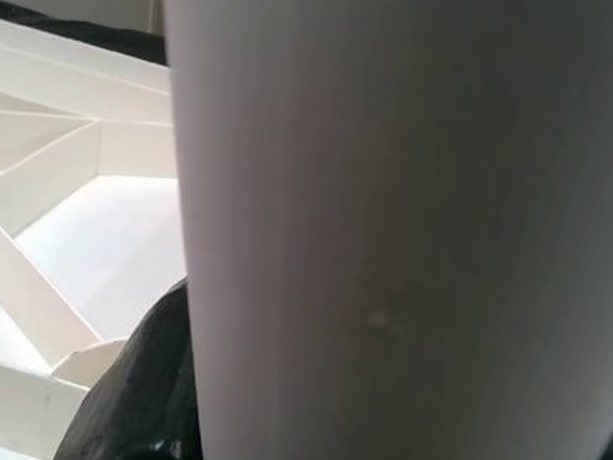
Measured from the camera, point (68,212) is 25.0cm away.
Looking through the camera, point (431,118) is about 4.4cm away.
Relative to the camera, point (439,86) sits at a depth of 4.3cm.
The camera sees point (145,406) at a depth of 6.0cm.
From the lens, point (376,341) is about 5.2cm away.
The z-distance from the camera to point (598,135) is 4.4cm.
